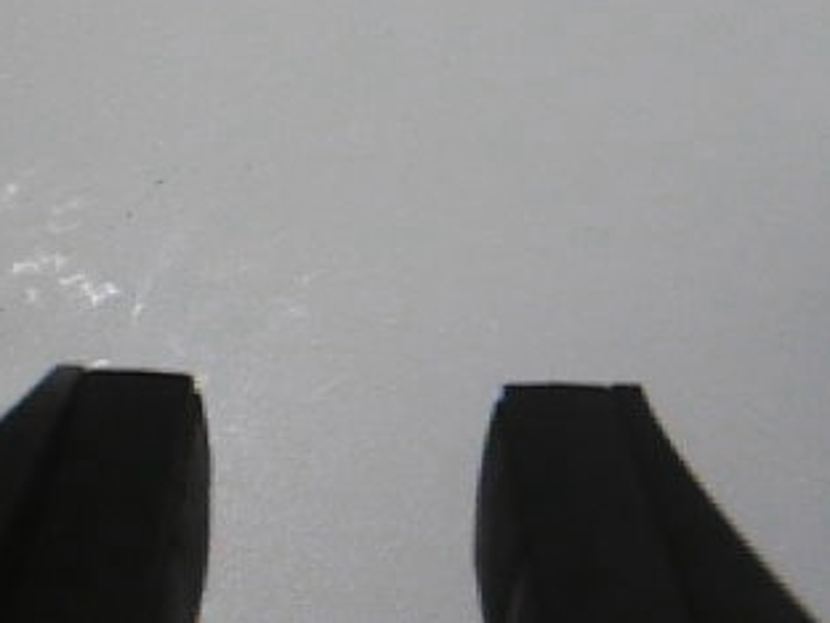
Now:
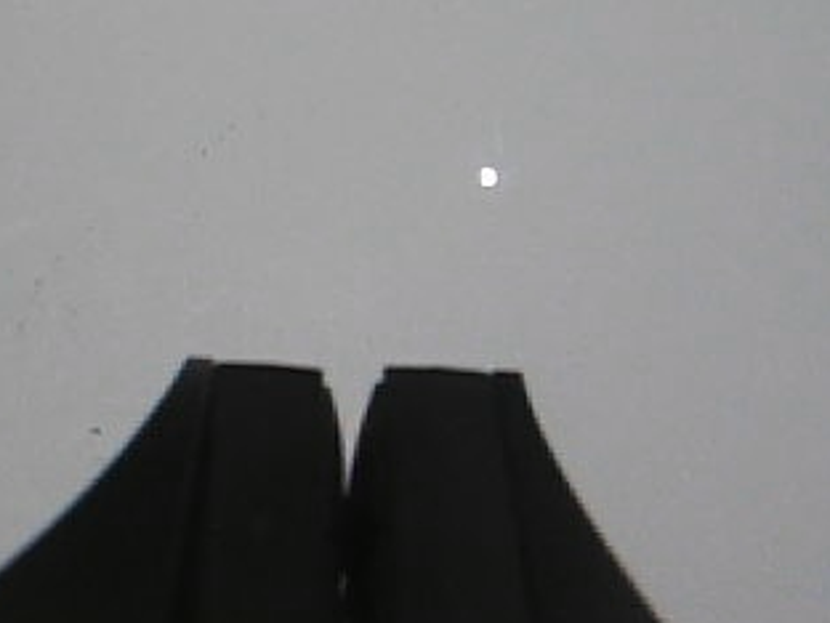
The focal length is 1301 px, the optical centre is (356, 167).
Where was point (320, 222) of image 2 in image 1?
[247, 328]
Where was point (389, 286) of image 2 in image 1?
[316, 424]
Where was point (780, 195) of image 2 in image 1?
[727, 336]
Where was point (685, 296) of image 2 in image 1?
hidden
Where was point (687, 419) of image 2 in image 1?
hidden
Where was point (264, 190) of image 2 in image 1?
[190, 277]
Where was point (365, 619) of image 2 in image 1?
on the gripper
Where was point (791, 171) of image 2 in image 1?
[741, 305]
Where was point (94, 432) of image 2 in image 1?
out of view
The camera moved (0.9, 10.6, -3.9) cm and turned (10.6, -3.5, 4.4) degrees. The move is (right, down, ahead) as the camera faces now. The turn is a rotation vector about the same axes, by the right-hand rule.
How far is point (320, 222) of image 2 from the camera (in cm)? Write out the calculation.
In image 1: (247, 328)
Lens distortion: small
Without the rotation = (247, 328) rotated by (-10.6, 3.5, -4.4) degrees = (347, 585)
Shift in y = 585 − 222 = 363 px
Pixels from centre = 585 − 167 = 418 px
Depth = (focal length × move down − pixels from centre × move ahead) / shift = (1301 × 10.6 − 418 × (-3.9)) / 363 = (13790.6 − (-1630.2)) / 363 = 15420.8 / 363 = 42.5 cm
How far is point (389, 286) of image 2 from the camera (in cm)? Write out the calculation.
In image 1: (316, 424)
Lens distortion: small
Without the rotation = (316, 424) rotated by (-10.6, 3.5, -4.4) degrees = (426, 686)
Shift in y = 686 − 286 = 400 px
Pixels from centre = 686 − 167 = 519 px
Depth = (focal length × move down − pixels from centre × move ahead) / shift = (1301 × 10.6 − 519 × (-3.9)) / 400 = (13790.6 − (-2024.1)) / 400 = 15814.7 / 400 = 39.5 cm
